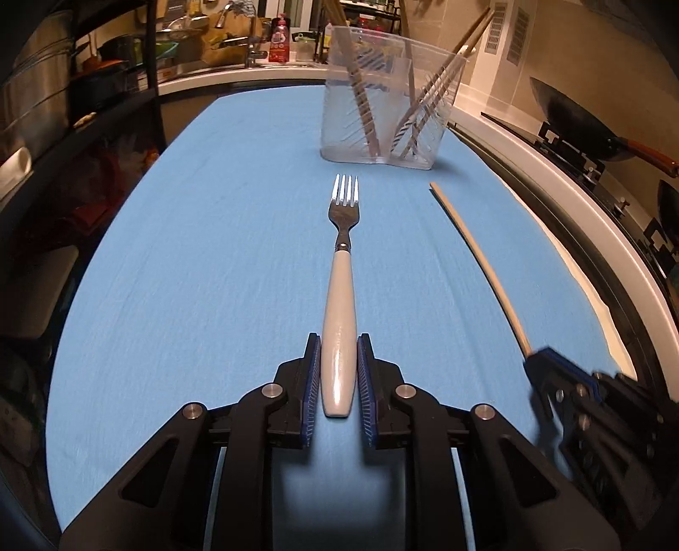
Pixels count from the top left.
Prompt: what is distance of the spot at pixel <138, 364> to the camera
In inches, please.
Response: 4.1 inches

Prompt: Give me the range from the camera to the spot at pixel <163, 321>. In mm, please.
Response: 125 millimeters

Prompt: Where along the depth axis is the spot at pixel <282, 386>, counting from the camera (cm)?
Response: 7.7 centimeters

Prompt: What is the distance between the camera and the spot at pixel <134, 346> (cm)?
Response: 11.1 centimeters

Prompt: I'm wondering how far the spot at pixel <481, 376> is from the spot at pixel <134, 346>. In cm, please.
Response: 20.0 centimeters

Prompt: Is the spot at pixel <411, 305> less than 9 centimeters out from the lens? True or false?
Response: False

